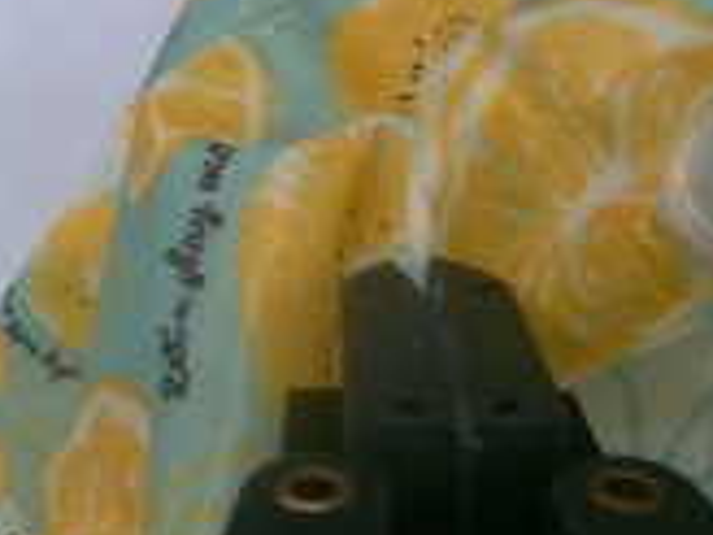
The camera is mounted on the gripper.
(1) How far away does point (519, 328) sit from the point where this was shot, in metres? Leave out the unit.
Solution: 0.095
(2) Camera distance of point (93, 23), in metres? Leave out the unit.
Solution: 0.392
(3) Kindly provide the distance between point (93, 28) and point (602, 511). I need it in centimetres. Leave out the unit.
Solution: 36.4
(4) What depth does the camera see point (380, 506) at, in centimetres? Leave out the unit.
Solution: 7.0
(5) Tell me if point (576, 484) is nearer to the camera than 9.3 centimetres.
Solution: yes
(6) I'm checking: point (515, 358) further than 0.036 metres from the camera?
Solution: yes
